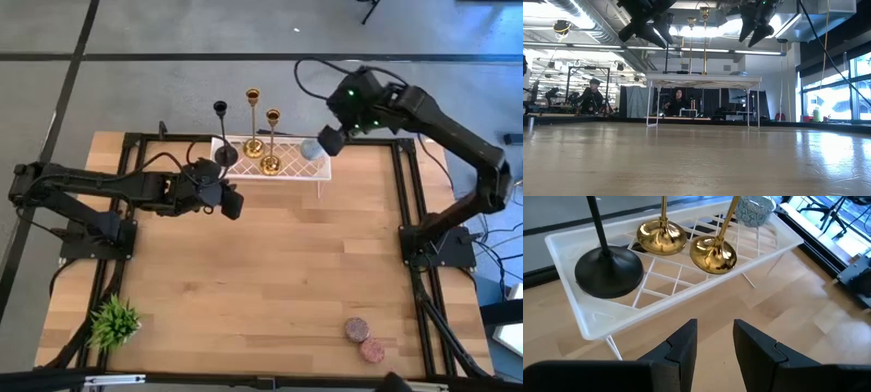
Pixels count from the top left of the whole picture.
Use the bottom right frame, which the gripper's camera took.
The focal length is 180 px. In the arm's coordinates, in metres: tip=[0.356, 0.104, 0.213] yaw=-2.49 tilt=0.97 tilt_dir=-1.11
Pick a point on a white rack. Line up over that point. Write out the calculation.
White rack: pixel (572, 305)
Going straight down, the gripper lands at: (670, 381)
Error right in the picture: about -0.114 m
Error up in the picture: about 0.038 m
Picture right, in the arm's axes = (cos(yaw), sin(yaw)) = (cos(-2.49), sin(-2.49)) = (-0.795, -0.606)
Picture up, in the arm's axes = (-sin(yaw), cos(yaw)) = (0.606, -0.795)
Move = error right * picture right + error up * picture up = -0.114 * (-0.795, -0.606) + 0.038 * (0.606, -0.795) = (0.114, 0.039) m
New position = tip + move = (0.356, 0.104) + (0.114, 0.039) = (0.470, 0.143) m
Distance to move = sqrt(0.114^2 + 0.039^2) = 0.120 m
Lined up to begin with (within 0.02 m)? 0.120 >= 0.02, so no
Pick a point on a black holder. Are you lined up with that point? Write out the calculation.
Black holder: pixel (607, 272)
Going straight down, the gripper lands at: (670, 381)
Error right in the picture: about -0.090 m
Error up in the picture: about 0.074 m
Picture right, in the arm's axes = (cos(yaw), sin(yaw)) = (cos(-2.49), sin(-2.49)) = (-0.795, -0.606)
Picture up, in the arm's axes = (-sin(yaw), cos(yaw)) = (0.606, -0.795)
Move = error right * picture right + error up * picture up = -0.090 * (-0.795, -0.606) + 0.074 * (0.606, -0.795) = (0.116, -0.004) m
New position = tip + move = (0.356, 0.104) + (0.116, -0.004) = (0.472, 0.100) m
Distance to move = sqrt(0.116^2 + (-0.004)^2) = 0.116 m
Lined up (within 0.02 m)? 0.116 >= 0.02, so no
